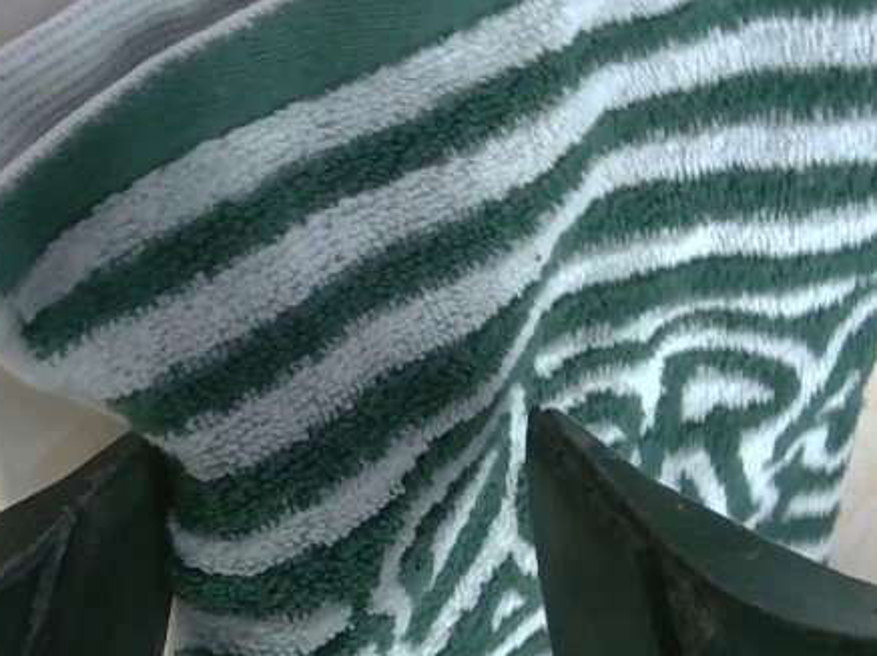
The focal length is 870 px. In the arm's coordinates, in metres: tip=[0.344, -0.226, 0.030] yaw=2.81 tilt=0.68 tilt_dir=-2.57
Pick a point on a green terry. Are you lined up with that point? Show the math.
Green terry: pixel (468, 157)
Spot straight below the gripper: (355, 431)
Error right in the picture ~ 0.012 m
Error up in the picture ~ 0.049 m
Picture right, in the arm's axes = (cos(yaw), sin(yaw)) = (cos(2.81), sin(2.81)) = (-0.946, 0.326)
Picture up, in the arm's axes = (-sin(yaw), cos(yaw)) = (-0.326, -0.946)
Move = error right * picture right + error up * picture up = 0.012 * (-0.946, 0.326) + 0.049 * (-0.326, -0.946) = (-0.027, -0.042) m
Target = tip + move = (0.344, -0.226) + (-0.027, -0.042) = (0.317, -0.268) m
Distance to move = sqrt((-0.027)**2 + (-0.042)**2) = 0.050 m
Lined up (within 0.02 m)? 0.050 >= 0.02, so no
